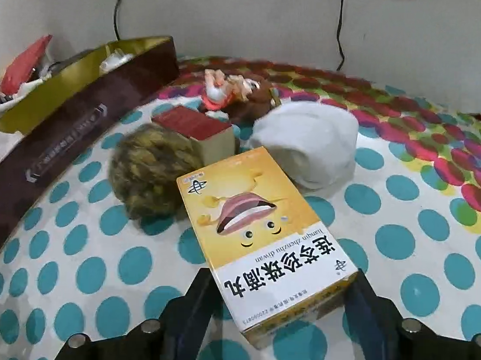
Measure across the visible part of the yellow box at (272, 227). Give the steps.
True size ≈ 4.9 cm
Edge pixels: (207, 262), (311, 208)
Size in pixels = √((311 - 207)² + (262 - 208)²) = 117 px
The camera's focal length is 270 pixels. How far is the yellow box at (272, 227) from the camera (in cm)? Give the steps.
Depth = focal length · true size / size in pixels = 270 · 4.9 / 117 = 11.3 cm
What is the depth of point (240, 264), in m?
0.100
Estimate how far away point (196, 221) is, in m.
0.113
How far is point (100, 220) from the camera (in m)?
0.152
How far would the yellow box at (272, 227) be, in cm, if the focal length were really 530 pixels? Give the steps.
Depth = focal length · true size / size in pixels = 530 · 4.9 / 117 = 22.2 cm
